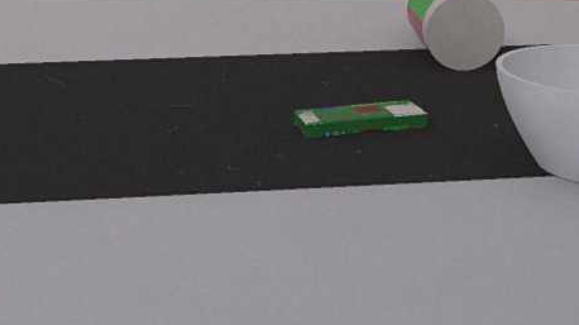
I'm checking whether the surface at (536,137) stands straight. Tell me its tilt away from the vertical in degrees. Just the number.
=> 28
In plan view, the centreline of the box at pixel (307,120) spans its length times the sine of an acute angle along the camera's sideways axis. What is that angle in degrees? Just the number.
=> 75
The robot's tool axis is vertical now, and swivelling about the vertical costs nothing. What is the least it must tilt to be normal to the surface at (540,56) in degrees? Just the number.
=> 79
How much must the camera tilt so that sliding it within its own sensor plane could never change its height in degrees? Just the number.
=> 69
